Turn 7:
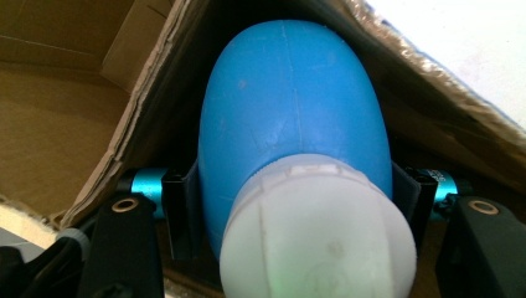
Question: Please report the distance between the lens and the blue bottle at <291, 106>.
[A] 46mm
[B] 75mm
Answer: [B]

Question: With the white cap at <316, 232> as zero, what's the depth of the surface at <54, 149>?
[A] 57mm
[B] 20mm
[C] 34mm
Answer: [A]

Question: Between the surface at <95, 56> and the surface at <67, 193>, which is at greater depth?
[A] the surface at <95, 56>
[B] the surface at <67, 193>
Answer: [A]

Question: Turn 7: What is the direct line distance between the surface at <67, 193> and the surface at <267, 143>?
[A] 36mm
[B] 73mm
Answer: [B]

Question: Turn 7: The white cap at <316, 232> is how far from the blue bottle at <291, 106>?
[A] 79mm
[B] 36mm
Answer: [B]

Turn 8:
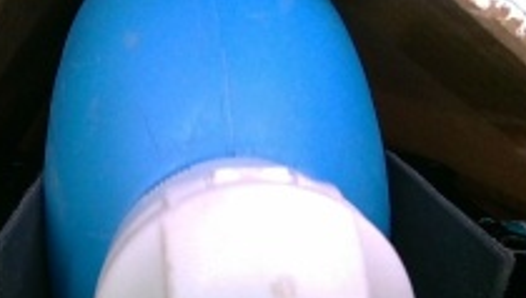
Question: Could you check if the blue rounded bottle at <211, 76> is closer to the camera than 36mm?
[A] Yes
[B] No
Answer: [B]

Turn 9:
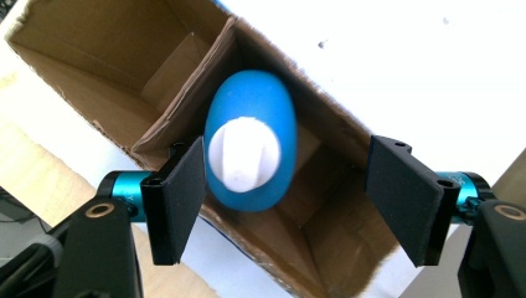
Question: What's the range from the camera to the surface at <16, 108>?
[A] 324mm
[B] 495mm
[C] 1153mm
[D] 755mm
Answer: [A]

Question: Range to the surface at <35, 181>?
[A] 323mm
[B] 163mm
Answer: [A]

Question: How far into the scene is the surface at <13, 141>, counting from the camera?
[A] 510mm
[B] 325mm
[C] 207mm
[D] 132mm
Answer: [B]

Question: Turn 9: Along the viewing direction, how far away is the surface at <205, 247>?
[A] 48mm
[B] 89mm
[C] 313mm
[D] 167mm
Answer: [C]

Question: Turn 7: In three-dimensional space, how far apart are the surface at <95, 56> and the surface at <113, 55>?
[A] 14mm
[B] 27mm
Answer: [A]

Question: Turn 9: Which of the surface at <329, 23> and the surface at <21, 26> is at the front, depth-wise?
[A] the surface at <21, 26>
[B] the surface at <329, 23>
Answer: [A]

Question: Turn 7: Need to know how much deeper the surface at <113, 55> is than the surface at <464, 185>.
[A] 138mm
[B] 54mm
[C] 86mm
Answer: [A]

